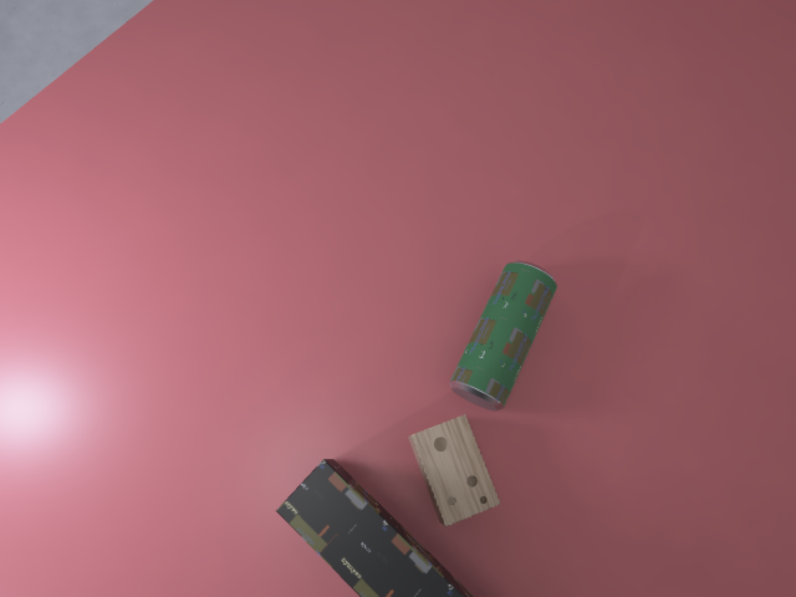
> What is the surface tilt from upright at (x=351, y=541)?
90 deg
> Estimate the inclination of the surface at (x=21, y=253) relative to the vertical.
90 deg
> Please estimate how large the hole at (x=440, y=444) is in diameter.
0.5 in
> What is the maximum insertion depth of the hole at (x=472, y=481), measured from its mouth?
0.4 in
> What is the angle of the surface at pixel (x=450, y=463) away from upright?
90 deg
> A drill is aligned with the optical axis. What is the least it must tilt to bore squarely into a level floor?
16 deg
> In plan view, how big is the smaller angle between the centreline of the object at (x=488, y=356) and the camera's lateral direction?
63 deg
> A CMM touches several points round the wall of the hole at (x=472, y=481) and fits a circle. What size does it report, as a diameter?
0.4 in
